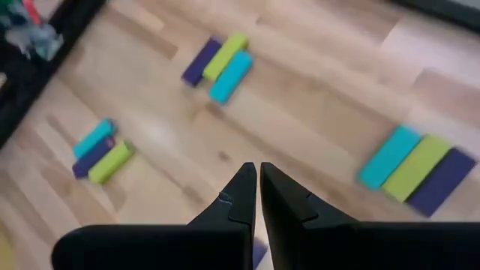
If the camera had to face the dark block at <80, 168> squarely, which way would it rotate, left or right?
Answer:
left
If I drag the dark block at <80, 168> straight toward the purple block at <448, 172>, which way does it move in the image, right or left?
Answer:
right
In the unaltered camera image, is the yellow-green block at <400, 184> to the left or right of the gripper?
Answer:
right
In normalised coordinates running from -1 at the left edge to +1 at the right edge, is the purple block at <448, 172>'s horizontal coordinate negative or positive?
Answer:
positive
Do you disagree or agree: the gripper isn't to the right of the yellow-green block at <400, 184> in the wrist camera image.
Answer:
agree
